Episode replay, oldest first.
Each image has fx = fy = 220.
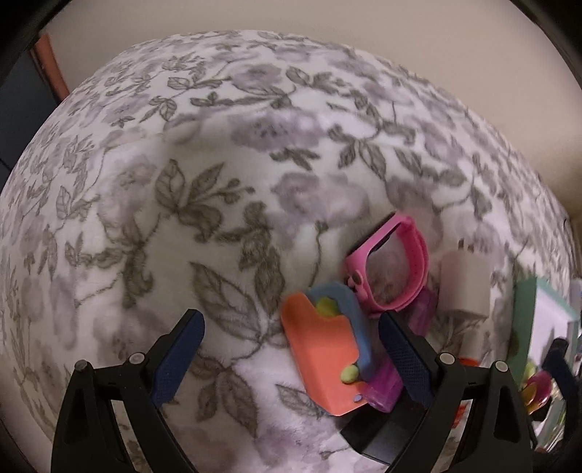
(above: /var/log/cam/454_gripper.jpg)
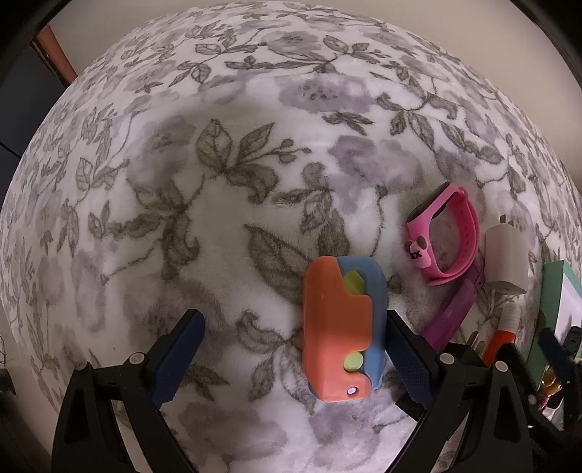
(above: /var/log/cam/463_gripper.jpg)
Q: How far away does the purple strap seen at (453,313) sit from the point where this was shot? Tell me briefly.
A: The camera is 10.2 centimetres from the purple strap seen at (453,313).
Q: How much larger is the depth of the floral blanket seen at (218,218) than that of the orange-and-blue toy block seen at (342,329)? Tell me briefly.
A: I'd say 3.3 centimetres.
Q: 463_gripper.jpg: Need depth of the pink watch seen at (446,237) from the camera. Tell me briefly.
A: Close to 12.1 centimetres.
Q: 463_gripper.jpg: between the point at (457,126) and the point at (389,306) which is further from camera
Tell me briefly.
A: The point at (457,126), I'd say.
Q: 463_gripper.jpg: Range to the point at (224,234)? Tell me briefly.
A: Depth: 12.1 centimetres.
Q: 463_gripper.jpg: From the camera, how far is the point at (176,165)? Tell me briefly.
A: Roughly 13.0 centimetres.
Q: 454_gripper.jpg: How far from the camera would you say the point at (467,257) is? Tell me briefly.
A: 11.5 centimetres, roughly.
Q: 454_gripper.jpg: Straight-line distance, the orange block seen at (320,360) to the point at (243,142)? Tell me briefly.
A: Estimated: 15.8 centimetres.
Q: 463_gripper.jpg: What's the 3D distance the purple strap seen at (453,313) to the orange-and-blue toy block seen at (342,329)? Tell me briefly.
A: It's about 7.4 centimetres.
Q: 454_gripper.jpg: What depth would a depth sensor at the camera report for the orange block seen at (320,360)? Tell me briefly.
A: Depth: 9.7 centimetres.
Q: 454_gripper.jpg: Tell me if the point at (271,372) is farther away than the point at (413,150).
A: no
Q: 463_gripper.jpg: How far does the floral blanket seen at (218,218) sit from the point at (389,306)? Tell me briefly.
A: Around 10.9 centimetres, point to point.
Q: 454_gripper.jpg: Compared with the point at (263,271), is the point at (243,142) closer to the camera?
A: no
